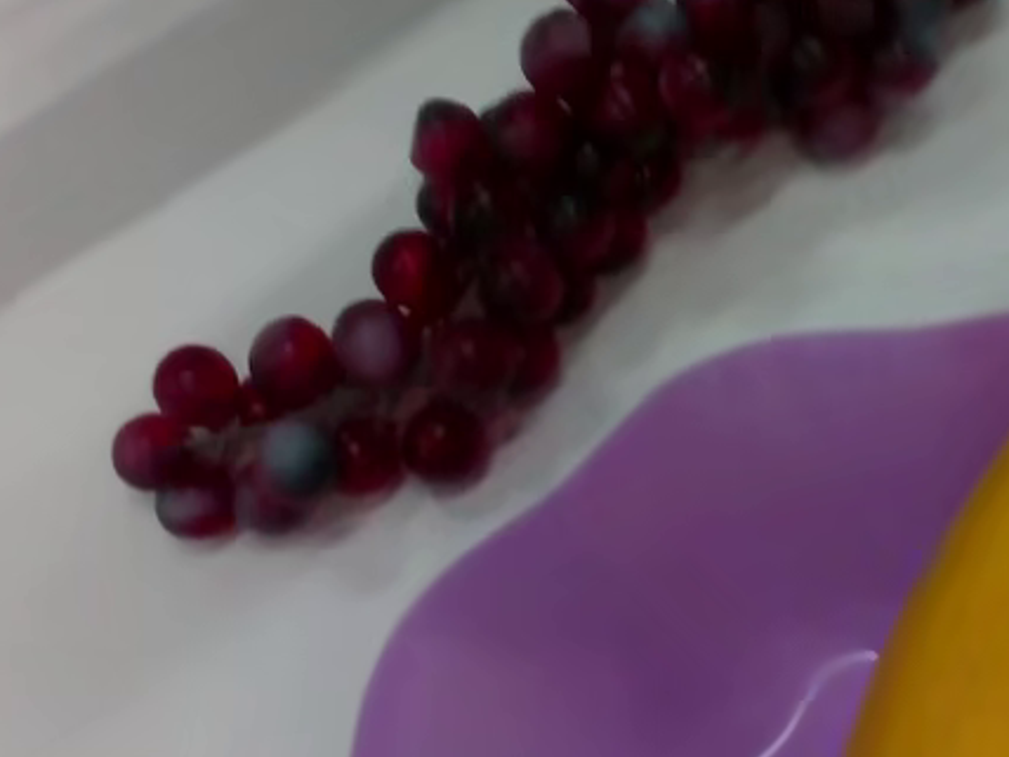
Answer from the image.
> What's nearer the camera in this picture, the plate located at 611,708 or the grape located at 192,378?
the plate
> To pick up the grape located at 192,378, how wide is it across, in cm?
2.0 centimeters
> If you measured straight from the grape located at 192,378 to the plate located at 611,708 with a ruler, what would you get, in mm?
142 millimeters
